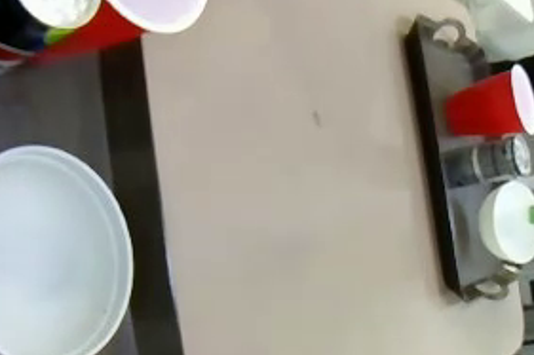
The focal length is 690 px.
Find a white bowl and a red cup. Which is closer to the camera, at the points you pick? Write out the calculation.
White bowl: at (35, 240), depth: about 37.3 cm
Red cup: at (498, 107), depth: about 94.4 cm
Depths: 37.3 < 94.4
Closer: white bowl
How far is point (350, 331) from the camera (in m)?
0.726
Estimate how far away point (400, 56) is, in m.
0.916
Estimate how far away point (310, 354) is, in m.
0.658
